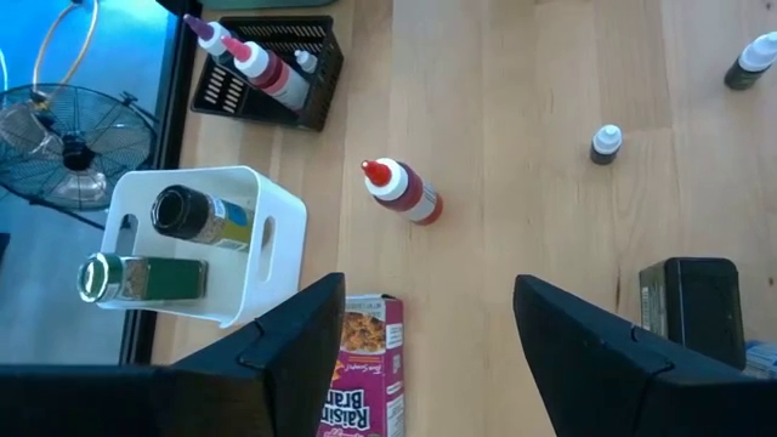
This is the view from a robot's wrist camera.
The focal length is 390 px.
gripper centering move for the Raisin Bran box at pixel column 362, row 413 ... Left: 3.4 centimeters; down: 18.6 centimeters
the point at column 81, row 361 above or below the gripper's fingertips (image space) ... Below
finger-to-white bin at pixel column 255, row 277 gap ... 25.8 centimeters
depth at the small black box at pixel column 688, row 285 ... 20.5 centimeters
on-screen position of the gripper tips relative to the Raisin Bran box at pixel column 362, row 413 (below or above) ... Above
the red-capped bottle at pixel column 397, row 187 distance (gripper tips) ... 16.6 centimeters
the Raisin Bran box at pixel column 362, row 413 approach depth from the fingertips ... 13.7 centimeters
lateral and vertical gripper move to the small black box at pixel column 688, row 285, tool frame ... Right: 14.6 centimeters; down: 4.6 centimeters
